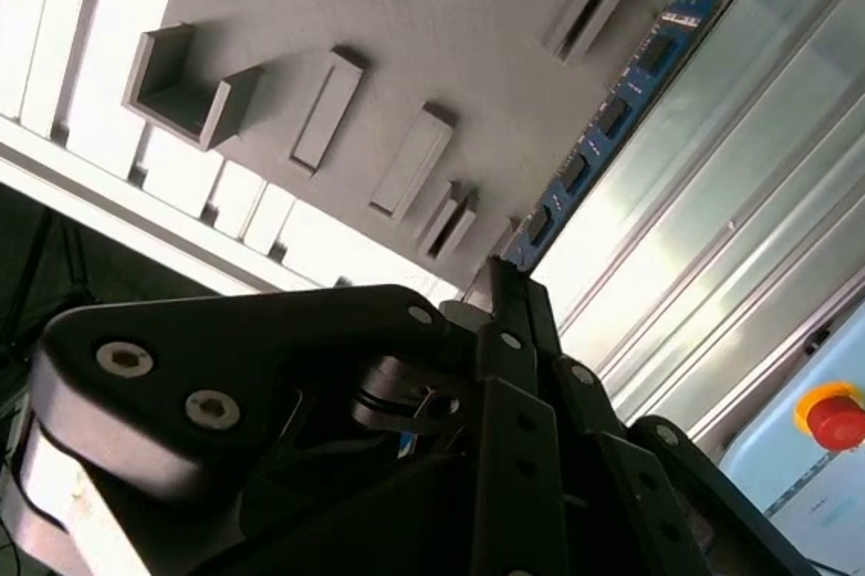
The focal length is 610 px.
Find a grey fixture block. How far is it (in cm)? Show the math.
Location: (340, 78)
Edge pixels: (305, 169), (347, 59)
Span in the image = sqrt((347 - 305)^2 + (169 - 59)^2) = 118 px
Physical span: about 5.5 cm
Distance from the camera = focal length * physical span / span in the image = 610 * 5.5 / 118 = 28.4 cm
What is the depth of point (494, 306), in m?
0.141
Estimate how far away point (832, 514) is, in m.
0.381
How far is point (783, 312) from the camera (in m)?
0.342
